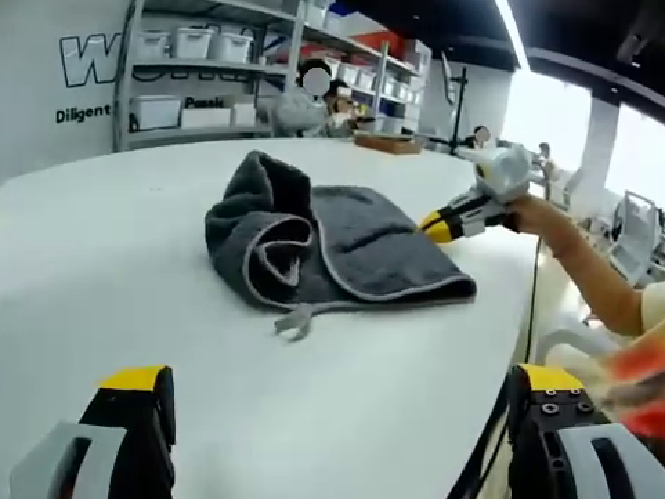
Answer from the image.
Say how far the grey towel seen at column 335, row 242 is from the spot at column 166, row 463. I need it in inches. 12.1 in
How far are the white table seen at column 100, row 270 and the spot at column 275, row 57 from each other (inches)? 126.0 in
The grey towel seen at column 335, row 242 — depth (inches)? 13.8 in
